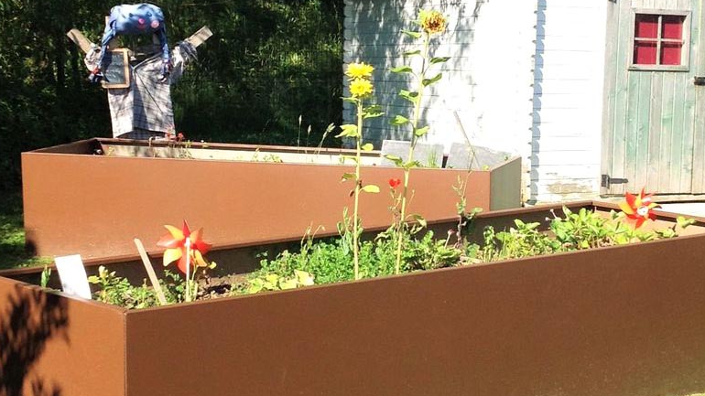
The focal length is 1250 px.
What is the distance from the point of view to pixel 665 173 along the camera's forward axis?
42.4ft

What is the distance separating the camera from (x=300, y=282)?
498 cm

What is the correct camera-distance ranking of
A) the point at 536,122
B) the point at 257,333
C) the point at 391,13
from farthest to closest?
the point at 391,13, the point at 536,122, the point at 257,333

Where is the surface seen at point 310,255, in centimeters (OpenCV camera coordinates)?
(-18, 25, 550)

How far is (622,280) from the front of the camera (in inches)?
219

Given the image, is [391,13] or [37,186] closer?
[37,186]

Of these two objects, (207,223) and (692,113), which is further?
(692,113)

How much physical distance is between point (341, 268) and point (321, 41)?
12.6 metres

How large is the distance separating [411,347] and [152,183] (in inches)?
203

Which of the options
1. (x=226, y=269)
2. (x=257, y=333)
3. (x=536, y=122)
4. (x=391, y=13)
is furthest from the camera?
(x=391, y=13)

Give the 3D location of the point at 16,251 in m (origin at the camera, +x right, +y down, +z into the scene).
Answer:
(-2.71, 0.43, 10.13)

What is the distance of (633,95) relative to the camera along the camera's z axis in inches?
502

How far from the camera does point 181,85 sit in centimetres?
1669

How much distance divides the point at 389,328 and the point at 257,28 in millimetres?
13425

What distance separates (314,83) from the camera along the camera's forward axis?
1732 cm

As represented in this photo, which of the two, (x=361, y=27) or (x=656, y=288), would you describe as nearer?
(x=656, y=288)

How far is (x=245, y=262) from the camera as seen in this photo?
565 centimetres

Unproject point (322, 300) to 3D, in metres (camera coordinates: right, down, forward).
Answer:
(-0.11, 0.37, 4.46)

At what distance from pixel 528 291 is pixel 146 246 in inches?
197

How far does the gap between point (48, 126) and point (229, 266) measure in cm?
1001

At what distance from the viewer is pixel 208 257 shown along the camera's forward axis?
553cm

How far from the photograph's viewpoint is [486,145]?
42.5ft

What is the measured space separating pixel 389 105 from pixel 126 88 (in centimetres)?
424
